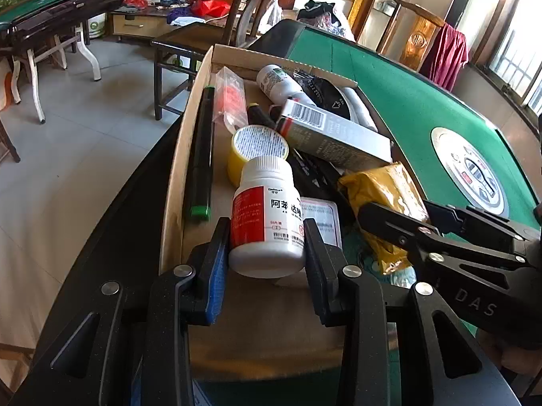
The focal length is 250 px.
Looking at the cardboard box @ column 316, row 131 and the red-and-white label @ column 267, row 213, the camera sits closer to the red-and-white label.
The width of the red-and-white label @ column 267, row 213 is 30 mm.
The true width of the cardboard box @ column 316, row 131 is 36 mm.
